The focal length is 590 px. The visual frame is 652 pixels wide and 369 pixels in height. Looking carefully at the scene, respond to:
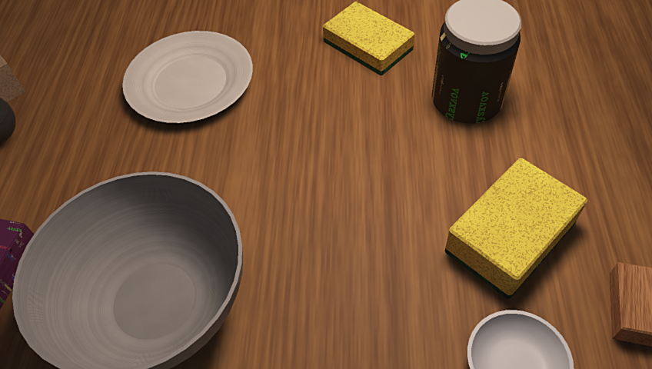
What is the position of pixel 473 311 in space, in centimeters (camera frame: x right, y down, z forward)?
(12.5, 10.8, 50.4)

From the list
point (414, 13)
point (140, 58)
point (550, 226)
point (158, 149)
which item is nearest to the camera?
point (550, 226)

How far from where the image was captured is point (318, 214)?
1.866ft

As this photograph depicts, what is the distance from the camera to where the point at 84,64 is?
0.711 m

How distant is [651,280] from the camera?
0.487 m

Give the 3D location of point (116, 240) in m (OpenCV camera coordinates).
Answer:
(-0.191, 0.051, 0.539)

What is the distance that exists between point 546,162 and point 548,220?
104 mm

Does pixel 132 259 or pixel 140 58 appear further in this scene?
pixel 140 58

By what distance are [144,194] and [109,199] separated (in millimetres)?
30

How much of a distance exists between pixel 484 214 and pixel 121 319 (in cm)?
32.7

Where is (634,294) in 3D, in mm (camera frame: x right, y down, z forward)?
(251, 89, 480)

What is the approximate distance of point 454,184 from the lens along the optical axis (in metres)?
0.581

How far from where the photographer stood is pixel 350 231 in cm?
55.6

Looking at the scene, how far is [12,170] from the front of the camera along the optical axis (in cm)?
62.1

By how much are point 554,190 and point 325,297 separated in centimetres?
22.3

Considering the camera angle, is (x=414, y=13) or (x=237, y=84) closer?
(x=237, y=84)

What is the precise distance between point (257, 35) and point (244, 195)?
0.238 m

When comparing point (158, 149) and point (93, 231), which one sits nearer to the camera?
point (93, 231)

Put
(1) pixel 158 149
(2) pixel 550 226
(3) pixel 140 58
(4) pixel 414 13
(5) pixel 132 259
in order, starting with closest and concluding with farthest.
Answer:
(2) pixel 550 226, (5) pixel 132 259, (1) pixel 158 149, (3) pixel 140 58, (4) pixel 414 13

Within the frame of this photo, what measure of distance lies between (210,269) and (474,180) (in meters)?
0.267

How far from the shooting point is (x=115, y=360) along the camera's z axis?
477mm

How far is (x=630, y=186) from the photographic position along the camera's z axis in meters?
0.569

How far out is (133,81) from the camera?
67.0 cm
